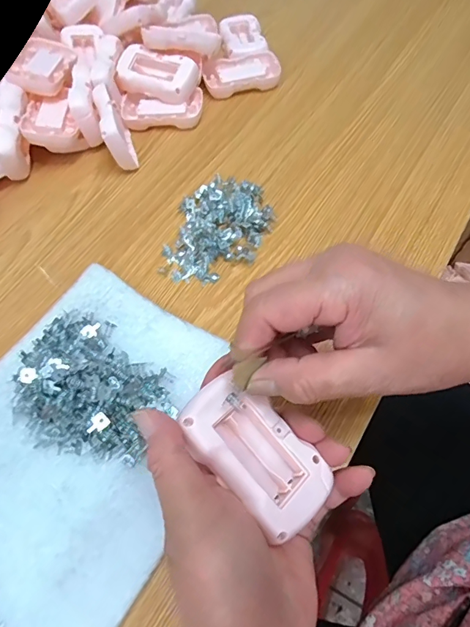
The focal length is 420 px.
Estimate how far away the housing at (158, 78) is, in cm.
47.2
